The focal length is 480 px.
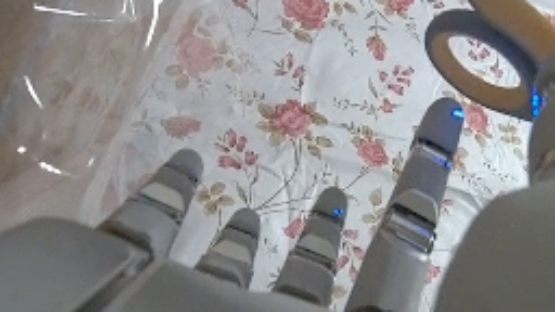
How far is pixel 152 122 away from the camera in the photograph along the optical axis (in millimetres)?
660

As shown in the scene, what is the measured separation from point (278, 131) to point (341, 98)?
11.6 centimetres

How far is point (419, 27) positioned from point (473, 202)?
306mm

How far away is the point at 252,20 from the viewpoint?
760mm

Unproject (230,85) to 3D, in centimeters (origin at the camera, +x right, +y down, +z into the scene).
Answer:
(-6.0, -9.1, 70.5)

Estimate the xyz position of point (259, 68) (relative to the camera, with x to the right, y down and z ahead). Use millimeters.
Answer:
(-21, -118, 726)

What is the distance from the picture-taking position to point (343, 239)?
25.24 inches

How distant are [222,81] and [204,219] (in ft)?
0.634

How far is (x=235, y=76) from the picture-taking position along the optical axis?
71.2cm

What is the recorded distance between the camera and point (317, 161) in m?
0.680

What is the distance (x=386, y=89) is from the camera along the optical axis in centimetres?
75.8

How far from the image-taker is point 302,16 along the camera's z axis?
2.577ft

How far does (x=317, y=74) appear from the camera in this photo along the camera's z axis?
0.742 m

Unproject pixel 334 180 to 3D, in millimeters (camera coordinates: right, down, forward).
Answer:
(85, 33, 673)

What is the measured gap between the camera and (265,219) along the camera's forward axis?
63.1cm
